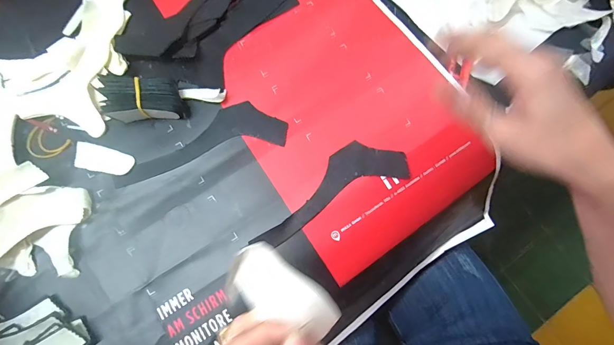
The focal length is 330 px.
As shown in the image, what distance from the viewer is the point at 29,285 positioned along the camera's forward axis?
0.317m

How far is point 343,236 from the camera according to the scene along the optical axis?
0.328m

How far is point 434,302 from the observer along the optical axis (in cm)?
45.7

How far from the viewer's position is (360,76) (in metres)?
0.372

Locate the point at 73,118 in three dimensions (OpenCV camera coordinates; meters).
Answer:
(-0.253, -0.058, 0.353)

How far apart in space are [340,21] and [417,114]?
148mm

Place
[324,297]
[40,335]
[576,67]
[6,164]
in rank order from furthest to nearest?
1. [576,67]
2. [6,164]
3. [40,335]
4. [324,297]

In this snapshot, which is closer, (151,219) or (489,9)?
(151,219)

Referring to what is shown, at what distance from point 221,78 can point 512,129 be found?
0.290m

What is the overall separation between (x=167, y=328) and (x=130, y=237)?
0.097 meters

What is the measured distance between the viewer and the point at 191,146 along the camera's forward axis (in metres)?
0.354

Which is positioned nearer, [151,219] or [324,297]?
[324,297]

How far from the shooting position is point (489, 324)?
0.435 metres

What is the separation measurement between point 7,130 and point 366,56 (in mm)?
393

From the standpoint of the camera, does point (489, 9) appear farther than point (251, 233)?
Yes

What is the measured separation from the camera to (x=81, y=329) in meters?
0.305

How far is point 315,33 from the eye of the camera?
38.7cm

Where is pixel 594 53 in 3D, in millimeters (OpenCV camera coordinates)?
(322, -133, 365)

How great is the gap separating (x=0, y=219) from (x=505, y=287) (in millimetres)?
1221

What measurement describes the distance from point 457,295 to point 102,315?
0.431m

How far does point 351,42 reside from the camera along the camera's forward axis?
1.254 ft

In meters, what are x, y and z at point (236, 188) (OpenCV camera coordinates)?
(-0.074, 0.017, 0.342)

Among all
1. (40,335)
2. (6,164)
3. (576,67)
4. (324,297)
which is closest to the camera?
(324,297)
